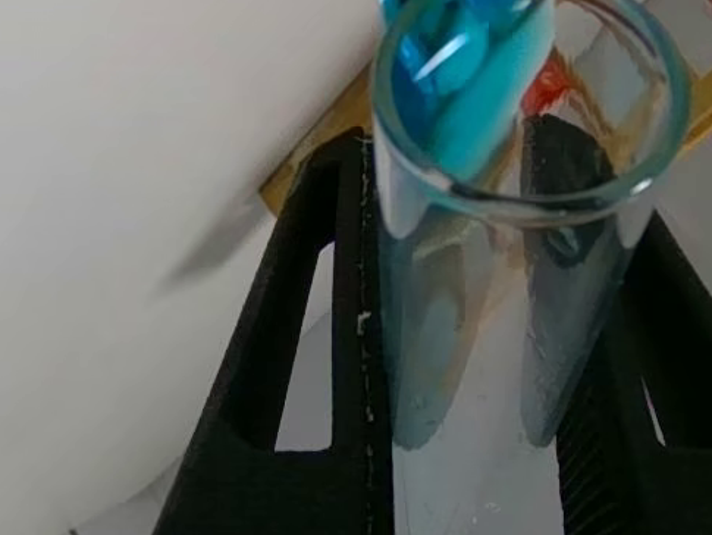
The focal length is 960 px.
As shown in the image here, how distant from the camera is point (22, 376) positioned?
0.36 metres

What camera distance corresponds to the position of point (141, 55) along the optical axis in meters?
0.23

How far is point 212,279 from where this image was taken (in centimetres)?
40.6

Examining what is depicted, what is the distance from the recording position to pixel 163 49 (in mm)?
229

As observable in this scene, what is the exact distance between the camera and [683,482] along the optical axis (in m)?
0.09

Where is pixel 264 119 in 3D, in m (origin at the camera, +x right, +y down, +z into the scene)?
(-0.029, -0.047, 0.302)

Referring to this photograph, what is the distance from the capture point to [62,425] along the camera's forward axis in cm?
44.8

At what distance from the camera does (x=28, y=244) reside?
27.0 centimetres

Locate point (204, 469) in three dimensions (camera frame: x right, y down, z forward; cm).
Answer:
(-1.4, 1.8, 8.9)

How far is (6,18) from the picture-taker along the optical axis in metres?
0.18

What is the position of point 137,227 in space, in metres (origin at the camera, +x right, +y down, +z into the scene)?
(-0.070, -0.013, 0.308)

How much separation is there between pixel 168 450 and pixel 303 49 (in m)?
0.45

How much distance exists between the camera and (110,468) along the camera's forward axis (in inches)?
23.22

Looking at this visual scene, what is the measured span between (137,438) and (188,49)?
38.2cm
